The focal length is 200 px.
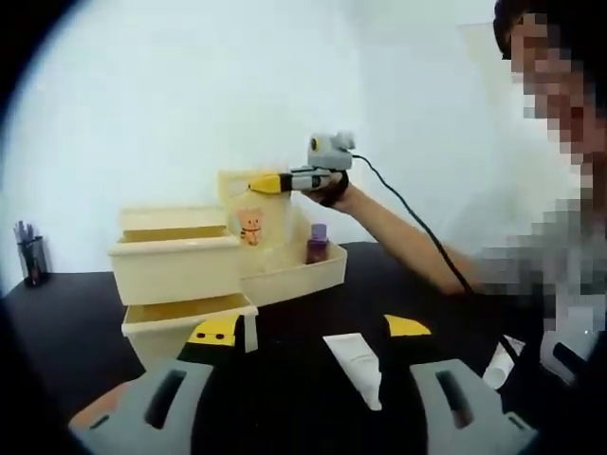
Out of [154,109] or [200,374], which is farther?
[154,109]

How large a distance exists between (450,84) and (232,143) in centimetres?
71.3

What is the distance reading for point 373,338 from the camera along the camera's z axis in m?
0.20

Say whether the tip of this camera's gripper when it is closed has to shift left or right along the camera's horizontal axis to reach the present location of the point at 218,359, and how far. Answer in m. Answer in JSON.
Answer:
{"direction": "left", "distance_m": 0.035}

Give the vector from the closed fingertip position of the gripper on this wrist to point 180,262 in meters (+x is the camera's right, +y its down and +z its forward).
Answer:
(-0.106, -0.021, 0.022)

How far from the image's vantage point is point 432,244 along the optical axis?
0.31m

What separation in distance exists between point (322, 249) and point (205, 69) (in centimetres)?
52.6

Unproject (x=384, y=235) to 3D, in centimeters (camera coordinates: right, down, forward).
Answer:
(13.9, 1.5, 34.7)

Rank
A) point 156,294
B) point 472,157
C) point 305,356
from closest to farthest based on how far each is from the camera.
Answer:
point 156,294 → point 305,356 → point 472,157

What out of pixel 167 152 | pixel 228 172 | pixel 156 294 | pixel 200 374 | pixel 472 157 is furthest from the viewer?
pixel 472 157

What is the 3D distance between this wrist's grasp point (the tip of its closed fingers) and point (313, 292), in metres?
0.21

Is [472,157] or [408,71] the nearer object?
[472,157]

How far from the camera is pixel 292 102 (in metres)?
0.51

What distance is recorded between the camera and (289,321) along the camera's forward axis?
23.7 cm

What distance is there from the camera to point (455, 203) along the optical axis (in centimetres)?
50.0

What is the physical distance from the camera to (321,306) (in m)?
0.28

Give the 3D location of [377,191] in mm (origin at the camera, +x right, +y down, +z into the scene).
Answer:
(267, -139, 727)

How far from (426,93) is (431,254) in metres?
0.59

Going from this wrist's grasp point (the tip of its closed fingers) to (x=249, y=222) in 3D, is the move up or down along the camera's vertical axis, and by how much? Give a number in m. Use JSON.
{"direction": "up", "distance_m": 0.059}

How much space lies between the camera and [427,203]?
22.83 inches

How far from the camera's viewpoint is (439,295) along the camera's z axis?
0.29 m

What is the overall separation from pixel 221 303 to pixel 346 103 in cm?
73.6

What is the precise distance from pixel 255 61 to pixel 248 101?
0.15 metres

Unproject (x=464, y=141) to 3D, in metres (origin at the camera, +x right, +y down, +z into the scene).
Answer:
(0.486, -0.267, 0.441)

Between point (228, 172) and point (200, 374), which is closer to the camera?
point (200, 374)

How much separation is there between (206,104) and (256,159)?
0.20 metres

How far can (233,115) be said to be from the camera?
416 millimetres
